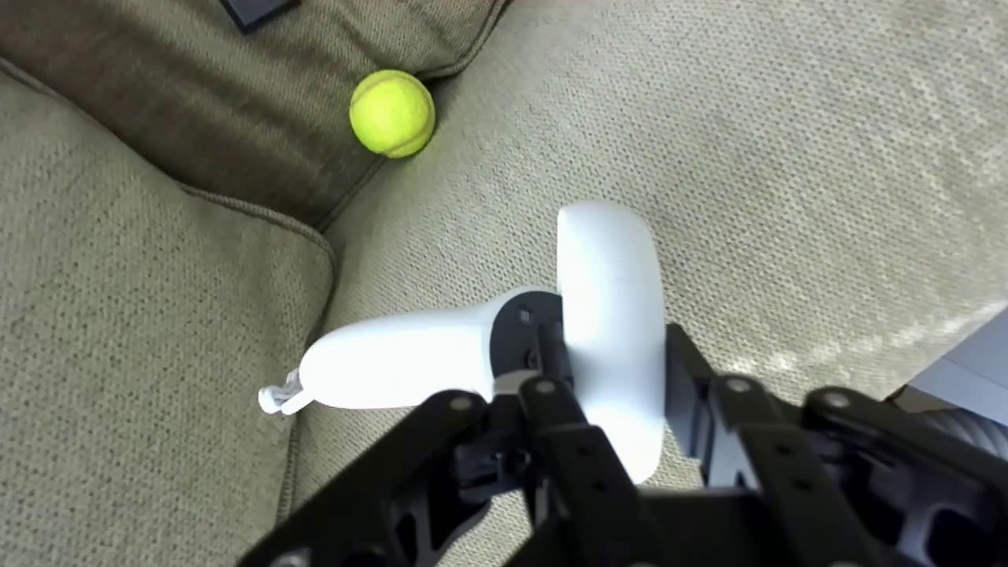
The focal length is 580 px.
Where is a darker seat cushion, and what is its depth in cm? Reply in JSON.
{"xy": [252, 114], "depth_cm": 41.8}
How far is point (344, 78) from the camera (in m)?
0.427
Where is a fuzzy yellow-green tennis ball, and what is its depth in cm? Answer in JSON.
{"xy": [392, 114], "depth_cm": 41.0}
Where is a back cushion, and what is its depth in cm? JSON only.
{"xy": [150, 316], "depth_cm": 28.8}
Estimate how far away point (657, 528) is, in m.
0.078
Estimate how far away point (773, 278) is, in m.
0.265
